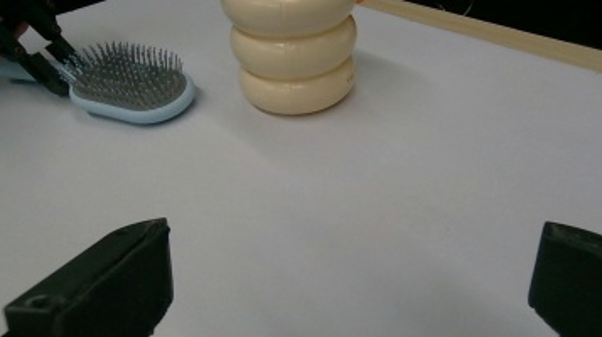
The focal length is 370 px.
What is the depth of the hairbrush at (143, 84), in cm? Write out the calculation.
Physical span ≈ 11.0 cm
Edge pixels: (69, 84), (193, 84)
Apparent span = 193 − 69 = 124 px
Distance = focal length × physical span / apparent span = 370 × 11.0 / 124 = 32.8 cm
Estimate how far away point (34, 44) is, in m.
0.449
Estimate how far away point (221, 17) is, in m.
0.472
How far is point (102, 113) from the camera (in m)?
0.319
